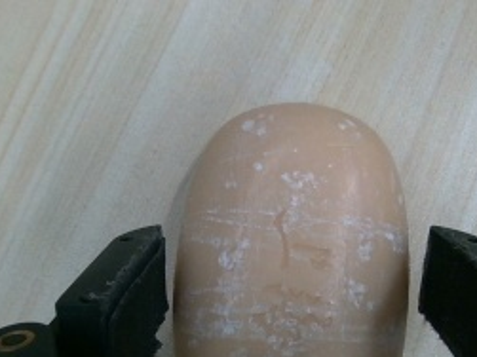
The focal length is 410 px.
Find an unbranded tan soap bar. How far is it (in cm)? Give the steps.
Position in the image: (289, 285)
Endpoints: (175, 279), (407, 279)
Size in pixels = 407 - 175 = 232 px
Physical size ≈ 4.8 cm
Depth = focal length × physical size / size in pixels = 410 × 4.8 / 232 = 8.5 cm
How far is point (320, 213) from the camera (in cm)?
8.1
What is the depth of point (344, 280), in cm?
7.9
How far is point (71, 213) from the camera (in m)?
0.123
